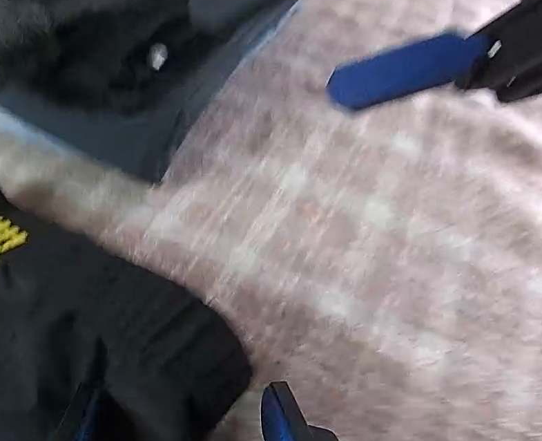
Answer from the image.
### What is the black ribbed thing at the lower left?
A piece of dark fabric, probably clothing.

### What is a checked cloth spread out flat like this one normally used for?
It is normally used to cover a surface such as a bed or table.

### What is the true 3D distance from the point at <12, 81> to the point at <489, 298> in cm?
Around 20.9 cm, point to point.

### Is the point at <421, 362> more distant from the camera than 7.8 cm? (Y/N)
Y

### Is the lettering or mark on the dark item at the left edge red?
No, it is yellow.

### How distant is the point at <400, 344> from the pink checked bed cover @ <434, 322> in cm?
Approximately 1.7 cm.

